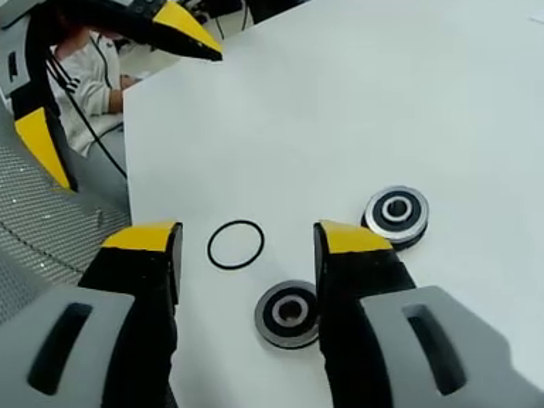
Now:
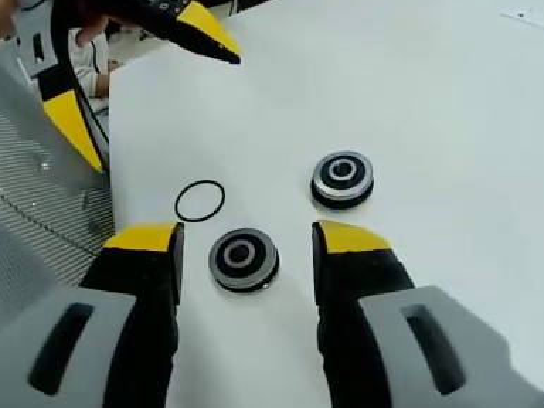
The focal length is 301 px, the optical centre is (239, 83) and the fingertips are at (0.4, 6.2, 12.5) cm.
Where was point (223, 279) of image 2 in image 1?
[271, 337]
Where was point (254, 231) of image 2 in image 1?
[304, 284]
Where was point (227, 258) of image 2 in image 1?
[276, 315]
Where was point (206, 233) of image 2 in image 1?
[248, 283]
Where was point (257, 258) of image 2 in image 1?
[309, 316]
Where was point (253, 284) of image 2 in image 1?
[305, 343]
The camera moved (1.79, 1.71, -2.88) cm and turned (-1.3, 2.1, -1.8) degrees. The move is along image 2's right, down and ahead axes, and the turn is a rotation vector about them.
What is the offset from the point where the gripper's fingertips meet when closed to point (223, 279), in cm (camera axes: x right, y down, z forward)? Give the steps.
In image 1: (271, 337)
Lens distortion: too large to triangulate
Depth by eye ≈ 14.3 cm
Right of the camera ≈ -0.9 cm
Down from the camera ≈ 11.0 cm
From the fingertips = (right, down, depth) - fingertips = (-0.9, 11.0, 14.3) - (0.4, 6.2, 12.5) = (-1.3, 4.8, 1.8) cm
Between the fingers? no
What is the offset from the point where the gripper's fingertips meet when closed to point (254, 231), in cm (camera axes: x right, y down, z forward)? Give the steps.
In image 1: (304, 284)
Lens distortion: too large to triangulate
Depth by eye ≈ 16.9 cm
Right of the camera ≈ 0.9 cm
Down from the camera ≈ 9.1 cm
From the fingertips = (right, down, depth) - fingertips = (0.9, 9.1, 16.9) - (0.4, 6.2, 12.5) = (0.5, 2.9, 4.4) cm
Between the fingers? no
